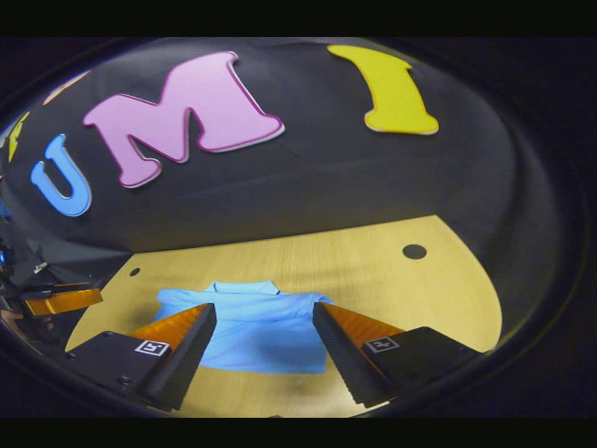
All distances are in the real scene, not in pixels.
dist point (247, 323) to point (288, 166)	35.2 centimeters.
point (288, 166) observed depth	36.1 centimeters.
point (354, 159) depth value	35.5 centimeters.
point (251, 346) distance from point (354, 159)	43.3 centimeters.
